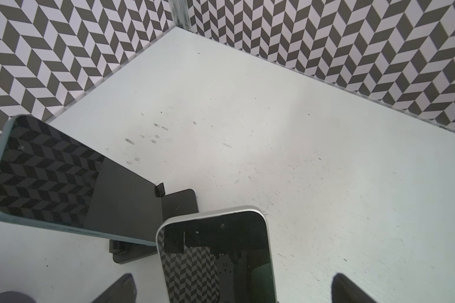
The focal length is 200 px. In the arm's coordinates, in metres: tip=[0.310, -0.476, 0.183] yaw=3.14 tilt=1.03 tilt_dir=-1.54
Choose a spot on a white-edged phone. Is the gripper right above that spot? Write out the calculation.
White-edged phone: at (218, 271)
Spot straight below the gripper: (231, 290)
Offset right in the image ≈ -0.008 m
Offset up in the image ≈ 0.011 m
Image right, in the arm's axes = (cos(yaw), sin(yaw)) = (cos(3.14), sin(3.14)) = (-1.000, 0.002)
Image up, in the arm's axes = (-sin(yaw), cos(yaw)) = (-0.002, -1.000)
Move = offset right × image right + offset up × image up = -0.008 × (-1.000, 0.002) + 0.011 × (-0.002, -1.000) = (0.008, -0.011) m
New position = tip + move = (0.310, -0.476) + (0.008, -0.011) = (0.318, -0.487) m
Distance to move = √(0.008² + (-0.011)²) = 0.014 m
Lined up (within 0.02 m)? 0.014 < 0.02, so yes
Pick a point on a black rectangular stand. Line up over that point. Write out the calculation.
Black rectangular stand: at (180, 202)
Spot straight below the gripper: (231, 290)
Offset right in the image ≈ -0.072 m
Offset up in the image ≈ 0.106 m
Image right, in the arm's axes = (cos(yaw), sin(yaw)) = (cos(3.14), sin(3.14)) = (-1.000, 0.002)
Image up, in the arm's axes = (-sin(yaw), cos(yaw)) = (-0.002, -1.000)
Move = offset right × image right + offset up × image up = -0.072 × (-1.000, 0.002) + 0.106 × (-0.002, -1.000) = (0.072, -0.106) m
New position = tip + move = (0.310, -0.476) + (0.072, -0.106) = (0.382, -0.582) m
Distance to move = √(0.072² + (-0.106)²) = 0.128 m
Lined up before moving (within 0.02 m)? 0.128 ≥ 0.02, so no
